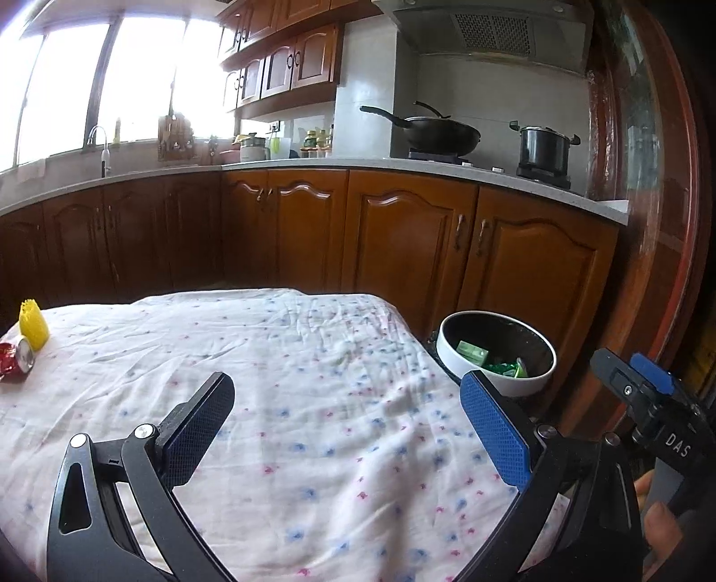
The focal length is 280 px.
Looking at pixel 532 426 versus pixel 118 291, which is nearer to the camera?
pixel 532 426

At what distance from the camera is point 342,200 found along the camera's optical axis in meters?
0.944

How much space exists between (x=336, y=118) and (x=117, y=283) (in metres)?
1.372

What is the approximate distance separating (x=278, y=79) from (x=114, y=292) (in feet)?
4.888

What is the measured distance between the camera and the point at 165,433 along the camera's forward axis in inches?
2.50

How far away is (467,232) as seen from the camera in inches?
28.40

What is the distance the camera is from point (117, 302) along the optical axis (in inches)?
41.46

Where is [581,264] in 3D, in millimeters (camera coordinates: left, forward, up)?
(-641, 540, 81)

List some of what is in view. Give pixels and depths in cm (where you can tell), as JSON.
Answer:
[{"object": "red can", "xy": [17, 359]}, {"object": "desk", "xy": [313, 358], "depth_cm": 34.8}, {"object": "trash bin", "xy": [497, 354], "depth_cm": 44.0}]

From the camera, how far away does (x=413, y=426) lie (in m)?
0.247

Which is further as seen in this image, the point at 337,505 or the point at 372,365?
the point at 372,365

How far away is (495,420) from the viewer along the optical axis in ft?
0.250

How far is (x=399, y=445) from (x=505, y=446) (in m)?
0.175

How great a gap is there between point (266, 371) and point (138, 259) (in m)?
1.272

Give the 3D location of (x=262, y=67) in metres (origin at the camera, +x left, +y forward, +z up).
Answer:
(0.530, 1.279, 1.461)

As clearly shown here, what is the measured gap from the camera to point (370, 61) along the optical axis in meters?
0.955

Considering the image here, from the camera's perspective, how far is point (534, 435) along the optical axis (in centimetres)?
6.1

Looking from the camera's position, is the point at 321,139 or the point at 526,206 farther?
the point at 321,139
